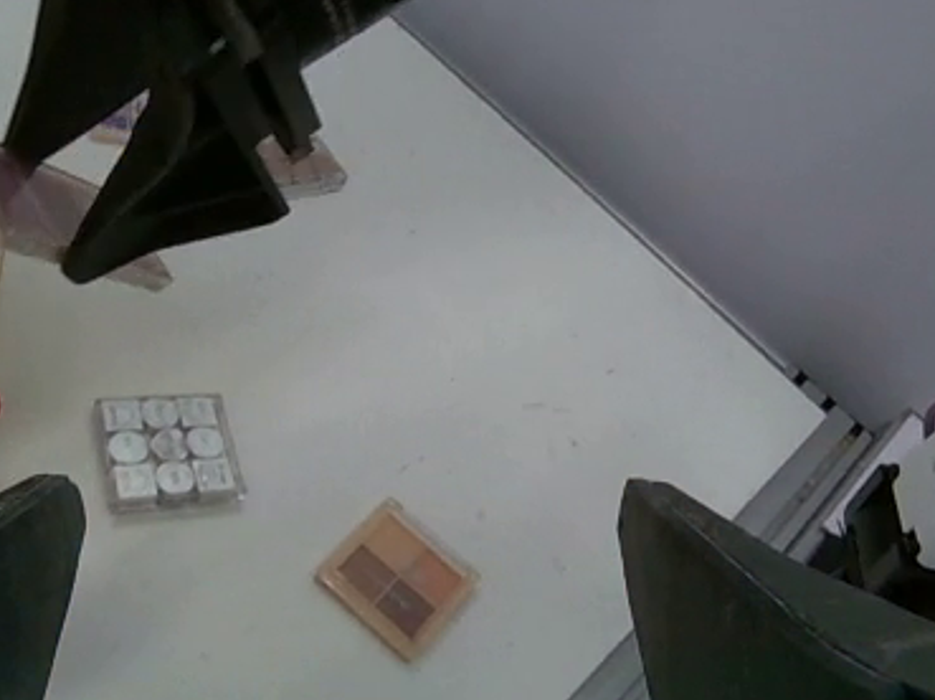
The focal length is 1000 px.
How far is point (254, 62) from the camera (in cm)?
28.2
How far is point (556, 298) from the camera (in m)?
0.737
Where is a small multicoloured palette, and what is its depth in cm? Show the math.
Position in the image: (391, 574)
Edge pixels: (349, 536), (445, 622)
Size in pixels = sqrt((445 - 349)^2 + (622 - 536)^2) = 129 px
True size: about 6.9 cm
Depth = focal length * true size / size in pixels = 1000 * 6.9 / 129 = 53.5 cm
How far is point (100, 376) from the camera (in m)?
0.550
